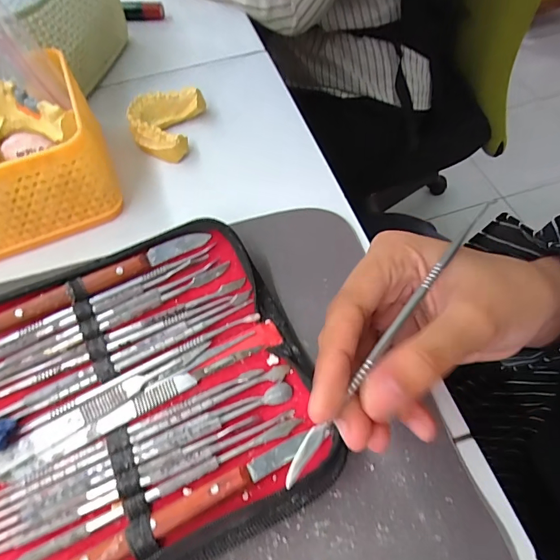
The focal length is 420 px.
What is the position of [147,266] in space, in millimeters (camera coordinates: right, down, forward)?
(-77, -7, 255)

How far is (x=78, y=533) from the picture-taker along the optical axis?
7.15 inches

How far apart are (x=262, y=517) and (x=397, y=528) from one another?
2.35 inches

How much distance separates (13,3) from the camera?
0.355 meters

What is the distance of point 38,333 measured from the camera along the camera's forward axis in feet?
0.788

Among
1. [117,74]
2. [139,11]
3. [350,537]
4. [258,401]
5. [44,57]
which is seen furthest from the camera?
[139,11]

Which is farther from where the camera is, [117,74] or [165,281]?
[117,74]

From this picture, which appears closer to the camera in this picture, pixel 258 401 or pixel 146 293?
pixel 258 401

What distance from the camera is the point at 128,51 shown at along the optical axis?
1.506ft

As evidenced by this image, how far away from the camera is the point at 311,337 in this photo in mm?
241

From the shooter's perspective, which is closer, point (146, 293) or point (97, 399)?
point (97, 399)

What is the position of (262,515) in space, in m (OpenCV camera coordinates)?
(-0.007, 0.100, 0.176)

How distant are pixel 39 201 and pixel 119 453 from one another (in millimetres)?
171

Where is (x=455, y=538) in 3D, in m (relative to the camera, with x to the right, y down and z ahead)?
(0.075, 0.111, 0.170)

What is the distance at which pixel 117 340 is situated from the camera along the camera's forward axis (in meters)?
0.239

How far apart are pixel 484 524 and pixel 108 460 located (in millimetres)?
175

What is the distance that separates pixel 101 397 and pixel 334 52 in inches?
24.20

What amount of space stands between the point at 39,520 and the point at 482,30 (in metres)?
0.893

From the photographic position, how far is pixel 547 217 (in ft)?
4.482

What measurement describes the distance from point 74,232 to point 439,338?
26.0 centimetres

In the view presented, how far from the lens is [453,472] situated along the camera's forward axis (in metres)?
0.189

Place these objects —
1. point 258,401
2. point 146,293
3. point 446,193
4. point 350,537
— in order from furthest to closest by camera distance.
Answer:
point 446,193 > point 146,293 > point 258,401 > point 350,537

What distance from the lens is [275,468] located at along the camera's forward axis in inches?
7.36
